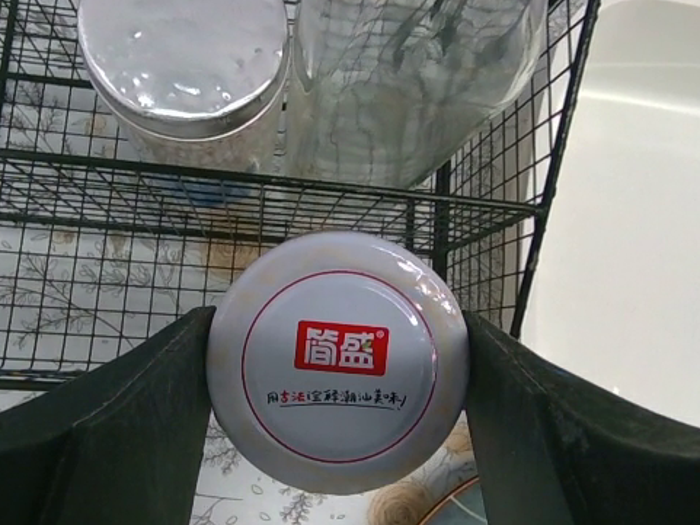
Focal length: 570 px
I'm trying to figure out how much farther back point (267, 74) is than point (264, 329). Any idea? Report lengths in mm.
32mm more distance.

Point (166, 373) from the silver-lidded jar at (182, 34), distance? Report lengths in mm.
Just about 96mm.

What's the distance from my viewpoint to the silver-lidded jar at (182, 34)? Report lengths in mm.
It's roughly 154mm from the lens.

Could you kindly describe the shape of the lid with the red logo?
Round, like a disc

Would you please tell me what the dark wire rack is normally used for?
It is normally used for holding and organising household items such as jars.

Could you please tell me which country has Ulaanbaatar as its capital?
Mongolia

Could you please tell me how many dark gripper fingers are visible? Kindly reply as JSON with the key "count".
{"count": 2}

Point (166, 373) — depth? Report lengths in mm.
Its depth is about 107mm.

